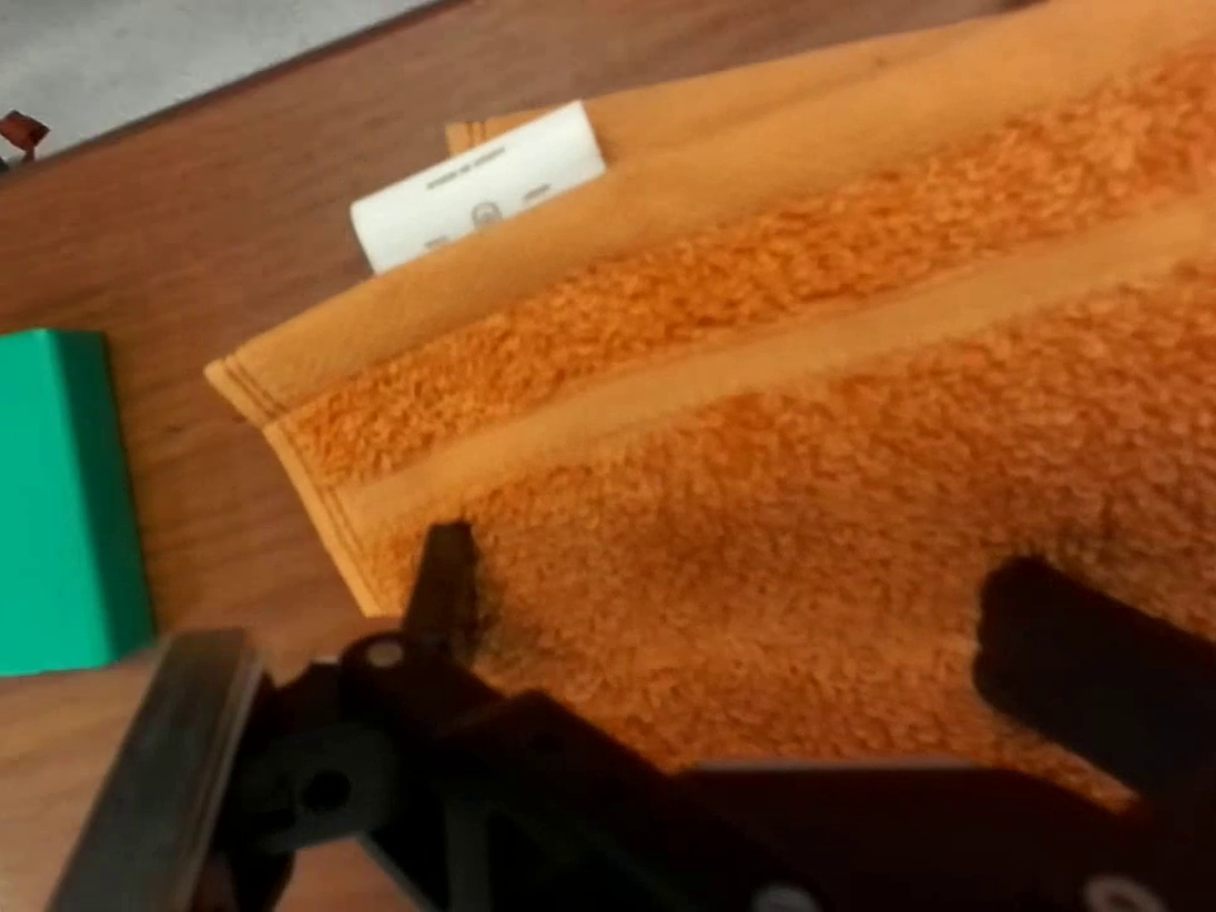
How far would I have to move to get from the small white printed tag near (478, 186) to the small green rectangular block near (27, 500) in a straight line? (in inches) Roughly is fine.
That's roughly 4 inches.
